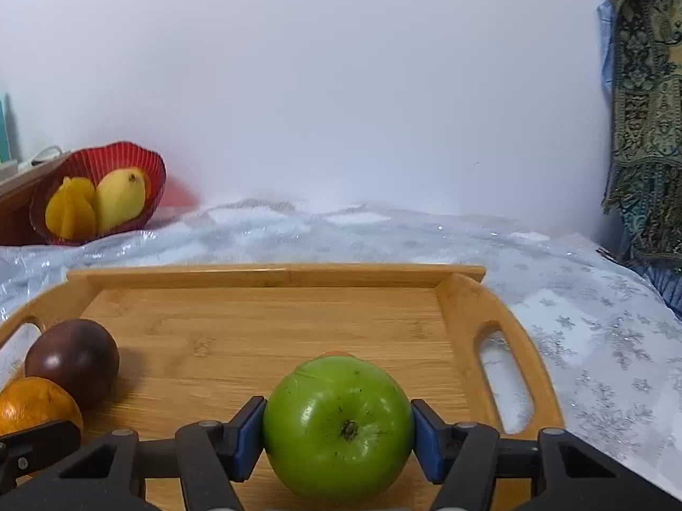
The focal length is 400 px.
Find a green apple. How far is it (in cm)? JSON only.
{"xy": [338, 428], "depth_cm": 11.1}
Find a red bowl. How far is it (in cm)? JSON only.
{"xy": [152, 168], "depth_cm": 51.9}
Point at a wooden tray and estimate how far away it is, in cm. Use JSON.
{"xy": [216, 311], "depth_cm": 29.2}
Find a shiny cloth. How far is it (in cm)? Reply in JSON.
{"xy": [609, 343], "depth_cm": 26.9}
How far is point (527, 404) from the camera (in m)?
0.201
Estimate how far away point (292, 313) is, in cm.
28.8
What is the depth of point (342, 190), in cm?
61.6
